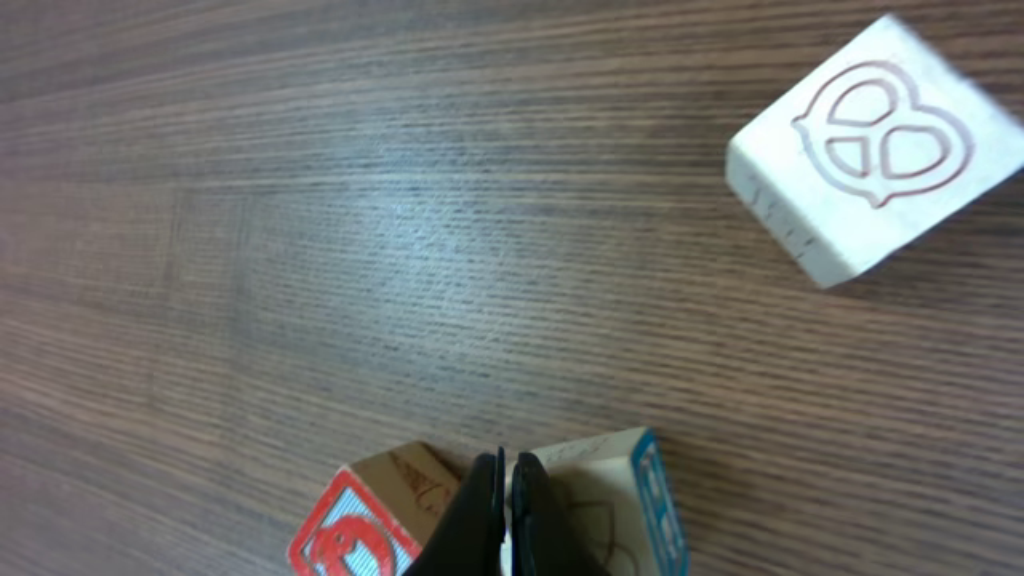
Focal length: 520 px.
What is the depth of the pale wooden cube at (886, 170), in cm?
8.0
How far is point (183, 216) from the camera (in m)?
0.19
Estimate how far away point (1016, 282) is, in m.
0.10
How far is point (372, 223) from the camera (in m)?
0.15
